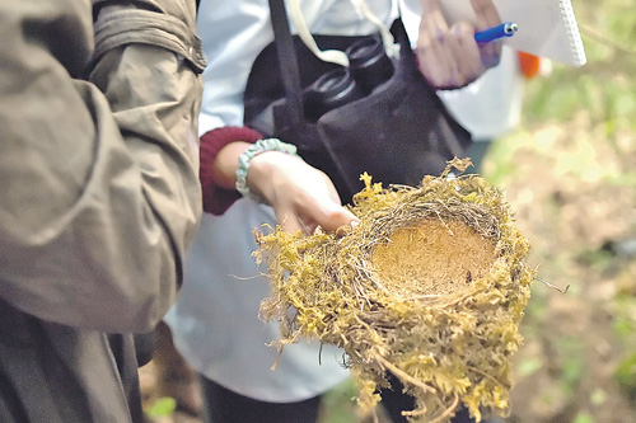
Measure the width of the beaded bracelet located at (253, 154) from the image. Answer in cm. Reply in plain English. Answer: It's about 7.2 cm across.
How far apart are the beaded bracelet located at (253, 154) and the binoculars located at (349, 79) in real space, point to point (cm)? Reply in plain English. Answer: Approximately 14.3 cm.
